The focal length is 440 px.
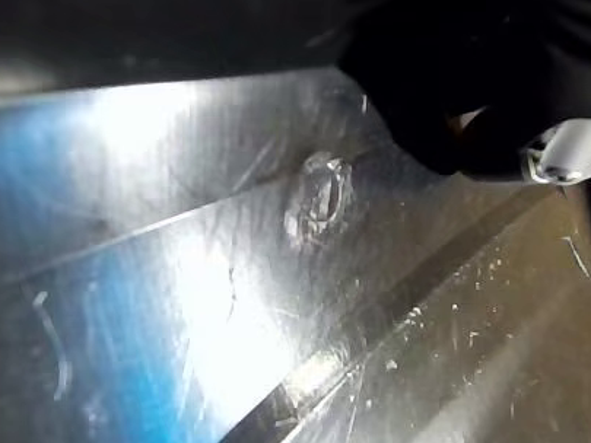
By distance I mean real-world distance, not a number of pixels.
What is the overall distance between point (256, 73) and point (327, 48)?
0.016m

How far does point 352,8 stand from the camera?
0.259 ft

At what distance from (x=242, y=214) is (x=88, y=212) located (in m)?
0.020

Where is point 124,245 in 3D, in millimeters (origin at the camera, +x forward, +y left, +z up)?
(51, 19, -3)

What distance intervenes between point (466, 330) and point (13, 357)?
0.084 m

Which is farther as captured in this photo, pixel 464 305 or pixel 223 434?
pixel 464 305

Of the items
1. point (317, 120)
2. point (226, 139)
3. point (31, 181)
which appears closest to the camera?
point (31, 181)

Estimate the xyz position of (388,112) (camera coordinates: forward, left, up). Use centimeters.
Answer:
(8.9, -1.9, 2.2)

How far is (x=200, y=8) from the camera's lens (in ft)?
0.231

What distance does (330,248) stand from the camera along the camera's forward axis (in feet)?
0.256

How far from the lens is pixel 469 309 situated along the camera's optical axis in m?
0.097

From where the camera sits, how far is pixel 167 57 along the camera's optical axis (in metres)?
0.068

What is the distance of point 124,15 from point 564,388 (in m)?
0.129

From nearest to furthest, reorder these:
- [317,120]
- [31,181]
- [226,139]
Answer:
[31,181]
[226,139]
[317,120]

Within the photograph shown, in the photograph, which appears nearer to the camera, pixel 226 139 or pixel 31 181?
pixel 31 181

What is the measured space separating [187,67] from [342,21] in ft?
0.100

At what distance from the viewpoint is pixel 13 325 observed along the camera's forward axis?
4.4 cm

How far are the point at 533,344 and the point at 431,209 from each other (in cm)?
4.7

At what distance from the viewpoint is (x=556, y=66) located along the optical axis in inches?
2.19

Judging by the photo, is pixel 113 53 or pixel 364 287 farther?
pixel 364 287

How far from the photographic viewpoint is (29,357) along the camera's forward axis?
0.147 ft

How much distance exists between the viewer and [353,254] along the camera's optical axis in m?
0.083

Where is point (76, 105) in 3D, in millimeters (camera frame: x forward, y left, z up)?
(52, 25, 13)
